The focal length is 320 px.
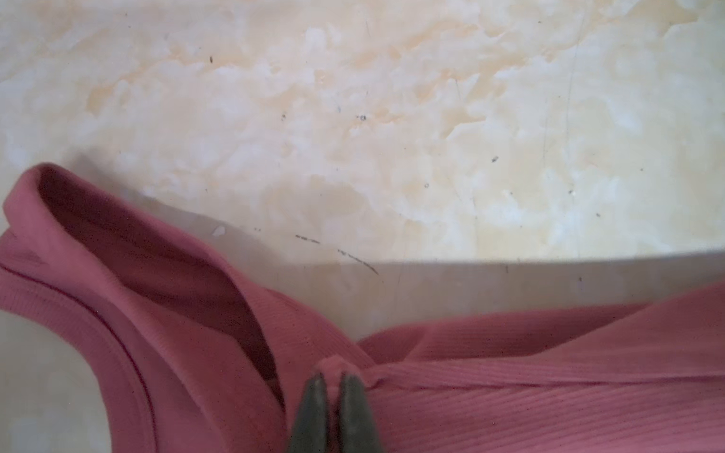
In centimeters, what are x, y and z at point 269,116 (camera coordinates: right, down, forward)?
(-5.5, -6.0, 18.0)

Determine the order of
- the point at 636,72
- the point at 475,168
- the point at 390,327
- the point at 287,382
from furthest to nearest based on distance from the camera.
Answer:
the point at 636,72, the point at 475,168, the point at 390,327, the point at 287,382

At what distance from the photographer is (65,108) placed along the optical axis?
0.563 feet

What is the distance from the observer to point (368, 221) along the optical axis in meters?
0.173

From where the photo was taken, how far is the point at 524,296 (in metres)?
0.171

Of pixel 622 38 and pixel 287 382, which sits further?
pixel 622 38

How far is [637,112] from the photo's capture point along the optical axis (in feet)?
0.651

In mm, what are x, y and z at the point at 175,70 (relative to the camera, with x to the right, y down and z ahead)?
(-115, -89, 182)

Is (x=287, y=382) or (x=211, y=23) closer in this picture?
(x=287, y=382)

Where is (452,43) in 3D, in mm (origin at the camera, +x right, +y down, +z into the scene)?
(55, -106, 200)

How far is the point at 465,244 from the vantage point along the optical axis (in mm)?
174

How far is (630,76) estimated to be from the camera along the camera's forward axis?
0.203 meters

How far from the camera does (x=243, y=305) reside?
0.150m

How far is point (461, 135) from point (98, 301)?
0.199 m

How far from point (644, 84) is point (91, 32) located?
0.340 m

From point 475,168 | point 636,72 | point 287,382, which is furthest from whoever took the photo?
point 636,72

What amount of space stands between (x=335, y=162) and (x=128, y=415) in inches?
5.86

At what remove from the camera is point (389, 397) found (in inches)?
4.21

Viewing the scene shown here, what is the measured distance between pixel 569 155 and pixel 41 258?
271 millimetres

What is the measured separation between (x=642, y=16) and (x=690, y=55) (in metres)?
0.035

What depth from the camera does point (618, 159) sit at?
0.627 ft

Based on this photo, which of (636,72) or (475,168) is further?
(636,72)

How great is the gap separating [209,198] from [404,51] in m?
0.142
